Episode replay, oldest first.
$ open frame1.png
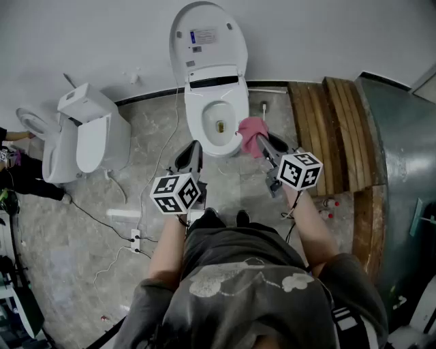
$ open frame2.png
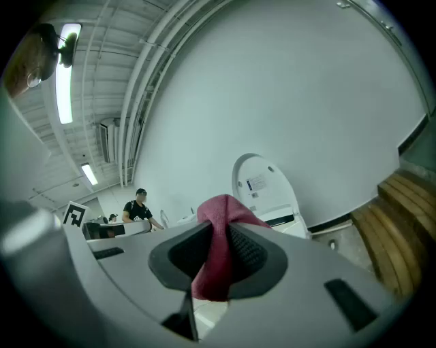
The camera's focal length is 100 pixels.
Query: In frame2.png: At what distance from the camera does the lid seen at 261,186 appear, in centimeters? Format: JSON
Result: {"estimate_cm": 71.0}
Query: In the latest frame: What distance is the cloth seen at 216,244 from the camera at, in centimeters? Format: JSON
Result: {"estimate_cm": 9.4}
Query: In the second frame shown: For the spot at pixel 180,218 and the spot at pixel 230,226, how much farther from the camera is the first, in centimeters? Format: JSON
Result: {"estimate_cm": 178.5}
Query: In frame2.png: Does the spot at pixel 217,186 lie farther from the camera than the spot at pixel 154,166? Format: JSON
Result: {"estimate": false}
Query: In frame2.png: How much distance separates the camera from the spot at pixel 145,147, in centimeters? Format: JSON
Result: {"estimate_cm": 190.4}
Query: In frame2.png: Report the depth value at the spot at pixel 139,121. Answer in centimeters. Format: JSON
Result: {"estimate_cm": 161.4}
